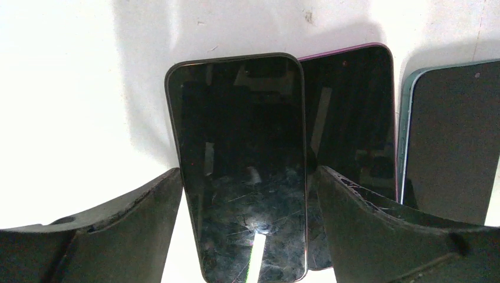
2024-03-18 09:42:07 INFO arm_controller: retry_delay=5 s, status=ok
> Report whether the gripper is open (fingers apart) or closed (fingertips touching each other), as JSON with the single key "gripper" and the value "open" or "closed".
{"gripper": "open"}
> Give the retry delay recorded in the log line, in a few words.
5 s
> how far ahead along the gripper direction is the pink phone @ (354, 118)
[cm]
About 2.4 cm
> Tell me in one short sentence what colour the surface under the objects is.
The surface is white.
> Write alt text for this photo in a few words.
Gripper fingers around one of three phones
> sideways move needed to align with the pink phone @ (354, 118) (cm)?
6.3 cm to the right
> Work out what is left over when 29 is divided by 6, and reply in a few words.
A remainder of 5
